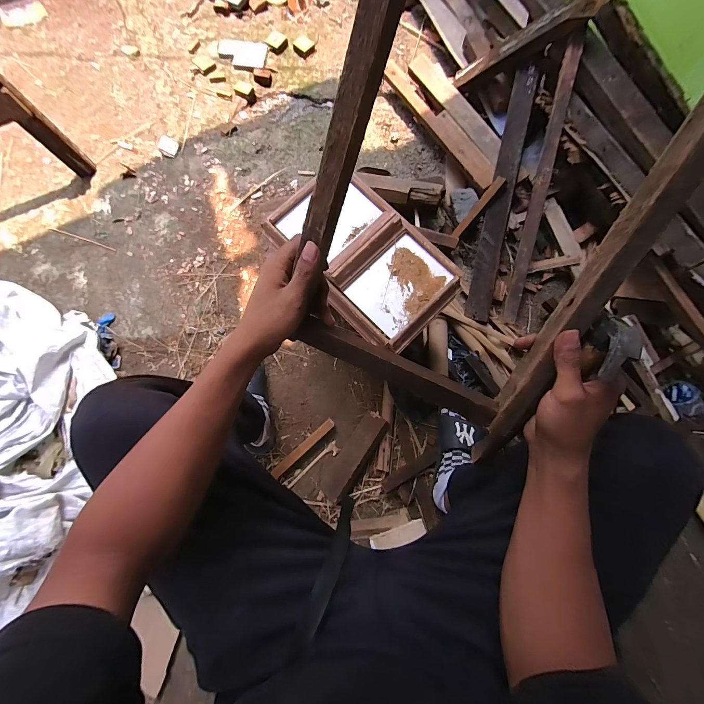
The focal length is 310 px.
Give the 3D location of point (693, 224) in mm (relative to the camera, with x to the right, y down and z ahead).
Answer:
(717, -268, 644)

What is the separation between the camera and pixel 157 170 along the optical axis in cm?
102.1

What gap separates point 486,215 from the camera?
826mm

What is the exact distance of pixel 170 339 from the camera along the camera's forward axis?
35.26 inches

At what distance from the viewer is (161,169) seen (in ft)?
3.353

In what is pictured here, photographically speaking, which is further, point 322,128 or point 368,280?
point 322,128

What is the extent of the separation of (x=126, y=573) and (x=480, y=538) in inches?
15.54

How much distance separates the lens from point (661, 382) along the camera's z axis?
800mm

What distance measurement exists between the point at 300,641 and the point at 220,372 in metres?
0.316

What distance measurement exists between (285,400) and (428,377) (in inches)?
23.34

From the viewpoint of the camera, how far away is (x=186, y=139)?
104.7 cm

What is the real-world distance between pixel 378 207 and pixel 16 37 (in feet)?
5.686

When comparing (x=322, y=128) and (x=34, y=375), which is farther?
(x=322, y=128)

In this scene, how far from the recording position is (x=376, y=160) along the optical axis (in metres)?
1.001

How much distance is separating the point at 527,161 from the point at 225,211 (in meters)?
0.918

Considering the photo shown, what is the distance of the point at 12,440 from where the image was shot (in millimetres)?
789

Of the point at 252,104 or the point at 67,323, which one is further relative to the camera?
the point at 252,104

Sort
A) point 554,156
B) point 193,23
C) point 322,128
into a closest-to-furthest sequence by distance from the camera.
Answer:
point 554,156, point 322,128, point 193,23

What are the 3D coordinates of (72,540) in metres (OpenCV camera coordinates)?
(-0.241, 0.163, 0.264)

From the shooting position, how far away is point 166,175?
1.014 metres

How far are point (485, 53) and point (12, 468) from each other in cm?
172.7

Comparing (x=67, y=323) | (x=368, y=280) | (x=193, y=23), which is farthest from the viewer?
(x=193, y=23)

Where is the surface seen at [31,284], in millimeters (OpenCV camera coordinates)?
(-983, -206, 939)
